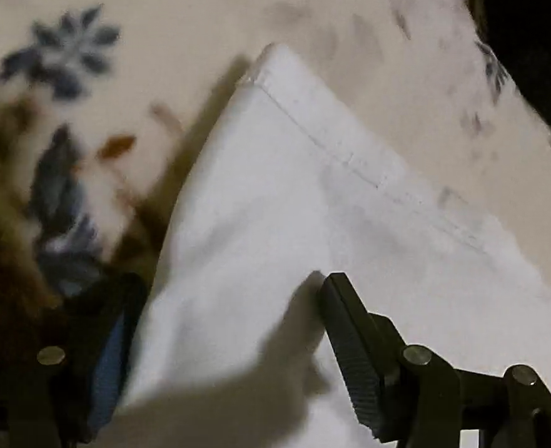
larger camera distance the point at (x=176, y=304) or the point at (x=505, y=214) = The point at (x=505, y=214).
closer to camera (the point at (x=45, y=173) vs the point at (x=336, y=62)) = The point at (x=45, y=173).
distance from camera to the point at (x=236, y=274) = 11.5 centimeters.
viewer distance to the point at (x=7, y=29) = 8.6 centimeters.
depth at the point at (x=368, y=203) = 13.9 centimeters.
estimated 3D distance, the point at (x=505, y=214) to the point at (x=236, y=274) = 14.4 centimeters.
3D distance between the point at (x=336, y=62) and the point at (x=45, y=173) = 10.9 centimeters.
